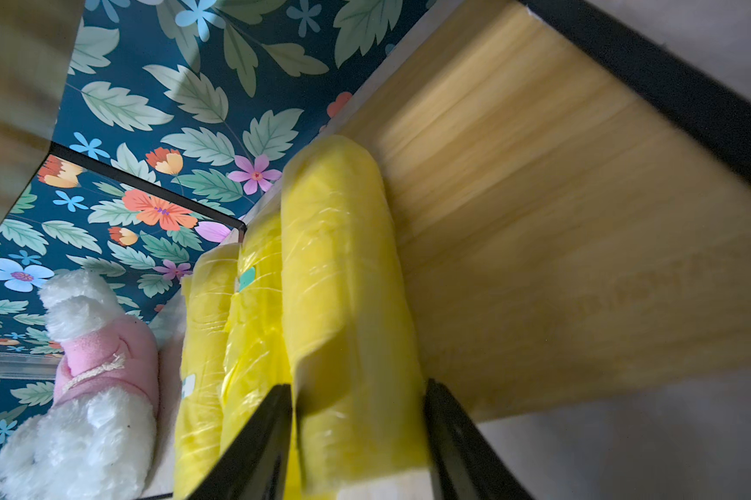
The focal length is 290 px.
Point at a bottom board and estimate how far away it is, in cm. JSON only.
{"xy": [550, 228], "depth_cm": 10.5}
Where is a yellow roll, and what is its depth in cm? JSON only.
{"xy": [342, 274], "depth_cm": 10.5}
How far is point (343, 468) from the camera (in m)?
0.08
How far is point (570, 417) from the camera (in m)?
0.09
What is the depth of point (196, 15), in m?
0.23
